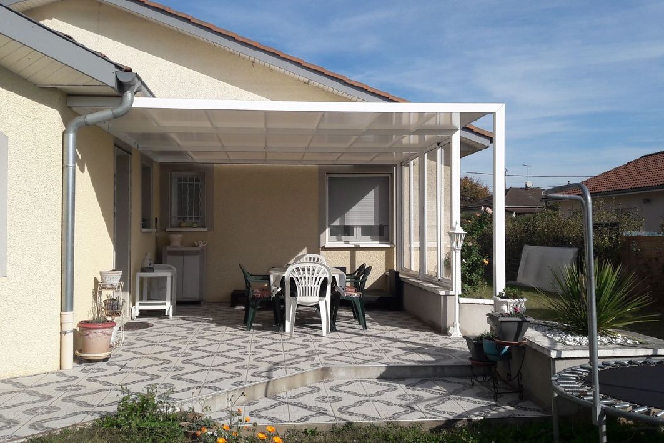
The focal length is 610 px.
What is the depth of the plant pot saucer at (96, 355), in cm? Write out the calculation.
Opposite edges: (75, 355), (110, 356)
Actual size ≈ 37.6 cm
Apparent size = √((110 − 75)² + (356 − 355)²) = 35 px
Depth = focal length × actual size ÷ apparent size = 610 × 37.6 ÷ 35 = 655.3 cm
